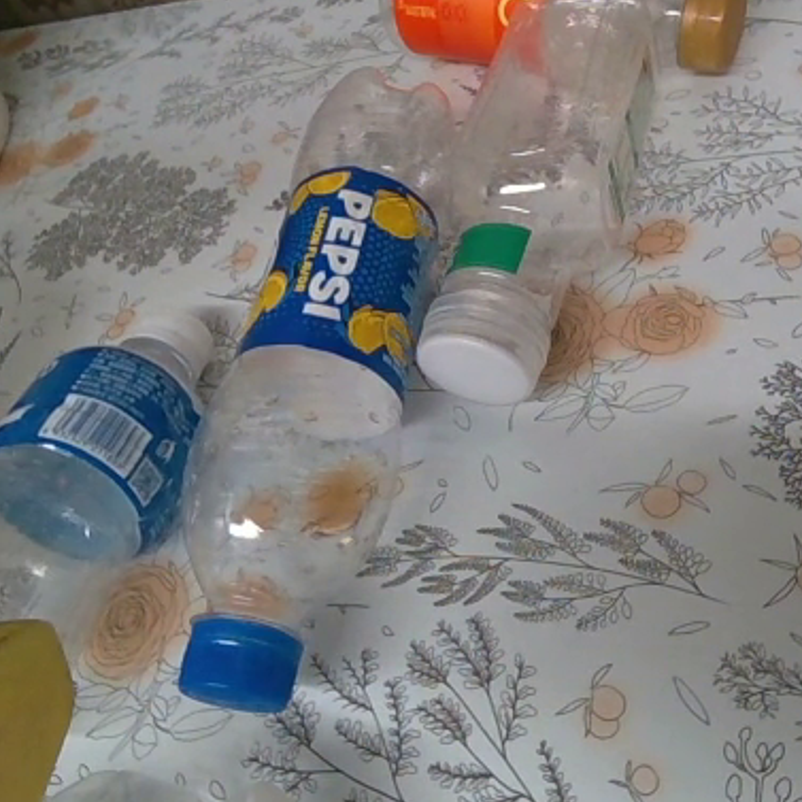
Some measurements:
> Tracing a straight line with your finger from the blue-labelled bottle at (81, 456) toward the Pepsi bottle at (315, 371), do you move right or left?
Right.
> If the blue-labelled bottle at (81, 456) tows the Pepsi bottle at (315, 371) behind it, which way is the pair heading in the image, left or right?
Left.
